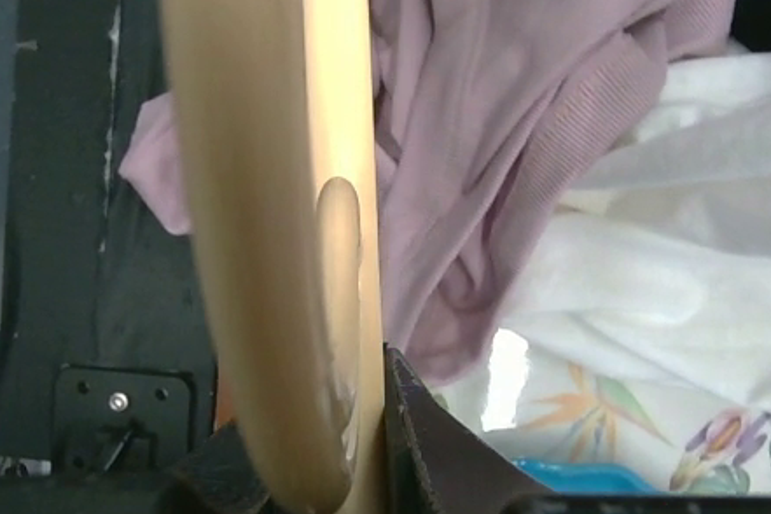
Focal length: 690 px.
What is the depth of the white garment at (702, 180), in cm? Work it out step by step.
Real size ≈ 13.9 cm
Edges: (702, 60), (702, 390)
Size in the image = 390 − 60 = 330 px
Depth = focal length × real size ÷ size in the image = 690 × 13.9 ÷ 330 = 29.1 cm
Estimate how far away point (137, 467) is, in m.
0.354
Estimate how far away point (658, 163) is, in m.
0.208
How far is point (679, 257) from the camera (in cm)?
29.3
